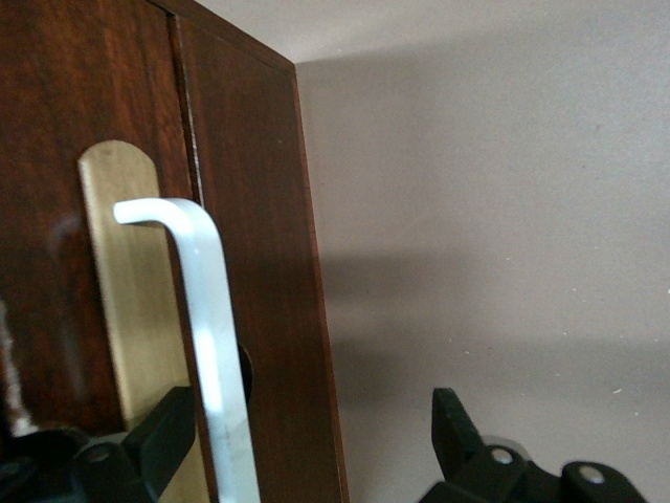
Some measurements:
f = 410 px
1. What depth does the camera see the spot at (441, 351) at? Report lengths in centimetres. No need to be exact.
Depth: 26 centimetres.
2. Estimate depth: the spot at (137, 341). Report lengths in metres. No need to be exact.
The spot at (137, 341) sits about 0.14 metres away.
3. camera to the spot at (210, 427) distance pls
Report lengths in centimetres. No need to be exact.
Roughly 13 centimetres.
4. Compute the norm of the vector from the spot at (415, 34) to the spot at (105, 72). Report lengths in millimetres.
About 175 millimetres.
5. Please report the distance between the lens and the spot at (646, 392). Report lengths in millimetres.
About 216 millimetres from the camera.
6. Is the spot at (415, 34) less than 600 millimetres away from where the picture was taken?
Yes.
